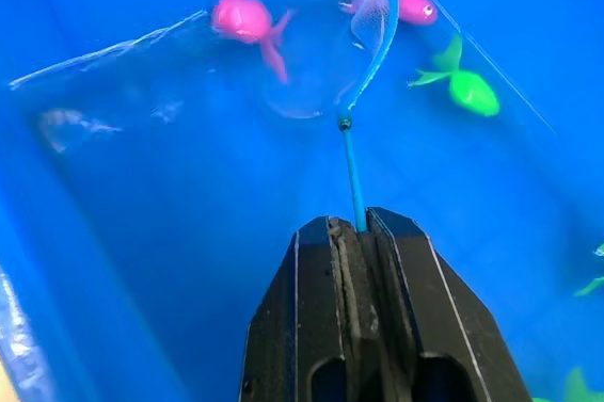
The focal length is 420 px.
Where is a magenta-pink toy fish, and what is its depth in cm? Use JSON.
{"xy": [241, 17], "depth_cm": 16.7}
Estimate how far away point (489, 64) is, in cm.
19.1
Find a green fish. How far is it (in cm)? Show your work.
Pixel: (472, 93)
Endpoints: (432, 57), (486, 116)
Size in pixels = √((486 - 432)² + (116 - 57)²) = 80 px
Physical size ≈ 3.8 cm
Distance from the camera = focal length · physical size / size in pixels = 420 · 3.8 / 80 = 19.9 cm
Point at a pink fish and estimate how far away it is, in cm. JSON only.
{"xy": [417, 7], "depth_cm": 19.1}
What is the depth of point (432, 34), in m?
0.198
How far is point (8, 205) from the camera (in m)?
0.088
